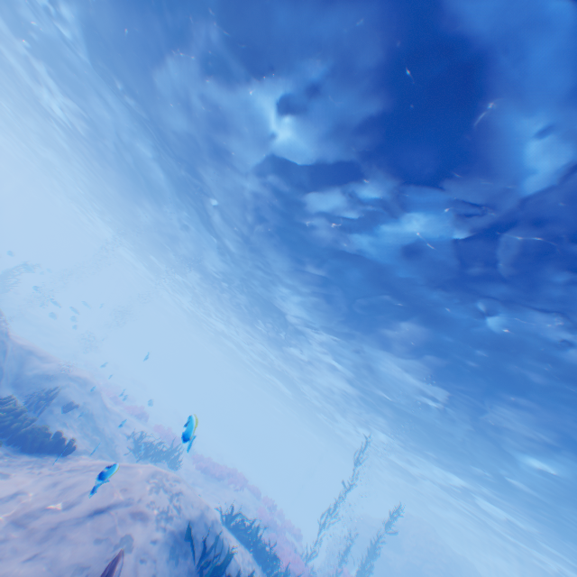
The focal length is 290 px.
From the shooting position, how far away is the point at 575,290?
285 inches

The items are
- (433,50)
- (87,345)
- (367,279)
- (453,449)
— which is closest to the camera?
(433,50)

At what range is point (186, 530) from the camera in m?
6.96

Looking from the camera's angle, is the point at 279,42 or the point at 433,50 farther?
the point at 279,42

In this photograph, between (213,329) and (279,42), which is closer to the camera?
(279,42)

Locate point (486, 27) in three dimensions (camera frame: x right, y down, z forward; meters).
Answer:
(3.47, -4.57, 5.05)

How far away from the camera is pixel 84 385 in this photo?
13539mm

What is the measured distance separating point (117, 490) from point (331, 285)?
10780 mm

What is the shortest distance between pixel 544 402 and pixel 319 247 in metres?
10.3

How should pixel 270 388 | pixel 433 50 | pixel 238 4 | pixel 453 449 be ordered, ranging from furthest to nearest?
pixel 270 388 > pixel 453 449 > pixel 238 4 > pixel 433 50

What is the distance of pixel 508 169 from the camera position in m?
6.33

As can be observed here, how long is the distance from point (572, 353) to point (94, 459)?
14540 mm

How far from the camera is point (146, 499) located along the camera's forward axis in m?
6.88

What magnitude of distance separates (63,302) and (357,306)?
76.6 m

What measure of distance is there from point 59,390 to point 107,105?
14364 mm

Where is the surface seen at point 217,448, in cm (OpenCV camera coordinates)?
(-1257, 2843, 5125)

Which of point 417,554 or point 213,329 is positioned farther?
point 213,329

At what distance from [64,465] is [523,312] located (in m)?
13.4

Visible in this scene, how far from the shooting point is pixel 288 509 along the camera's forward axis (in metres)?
51.9

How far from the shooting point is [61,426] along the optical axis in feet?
35.2

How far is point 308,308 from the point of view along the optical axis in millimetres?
17672

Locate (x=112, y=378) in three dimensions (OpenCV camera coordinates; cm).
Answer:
(-2098, 1068, 3434)

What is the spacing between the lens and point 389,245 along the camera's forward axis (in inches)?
395
